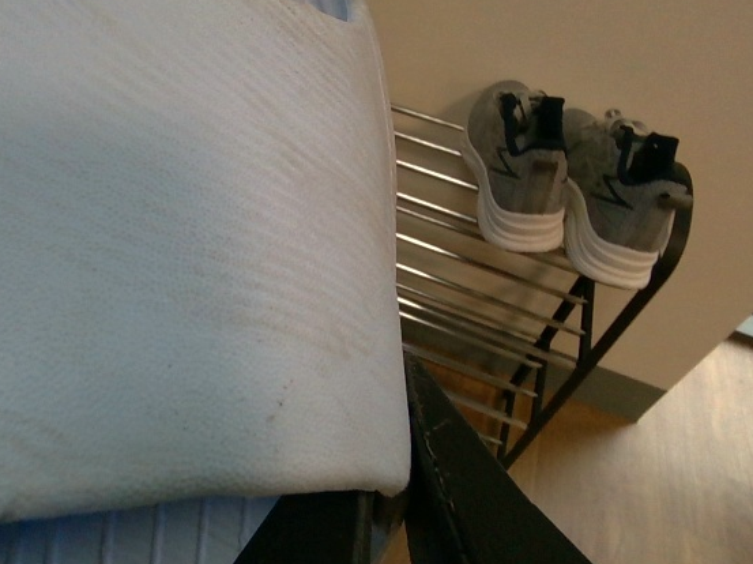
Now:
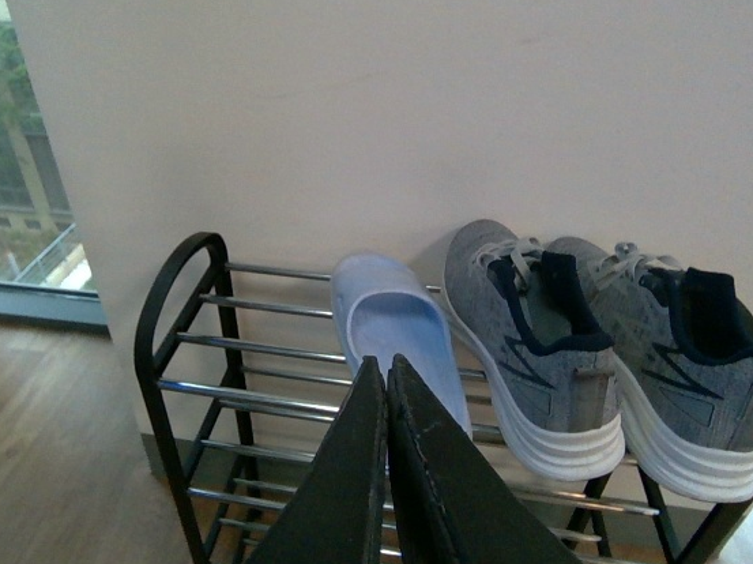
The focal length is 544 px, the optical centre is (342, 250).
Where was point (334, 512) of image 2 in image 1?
on the gripper
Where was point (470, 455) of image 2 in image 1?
on the gripper
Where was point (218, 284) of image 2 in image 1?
hidden
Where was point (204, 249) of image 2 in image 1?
hidden
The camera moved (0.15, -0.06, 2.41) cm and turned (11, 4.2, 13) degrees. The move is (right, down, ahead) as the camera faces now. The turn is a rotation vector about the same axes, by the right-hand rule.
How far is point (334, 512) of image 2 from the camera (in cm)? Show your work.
Match in image 1: it moves with the camera, so can't triangulate
Depth ≈ 6.2 cm
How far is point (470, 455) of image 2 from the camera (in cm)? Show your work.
Match in image 1: it moves with the camera, so can't triangulate
Depth ≈ 7.2 cm
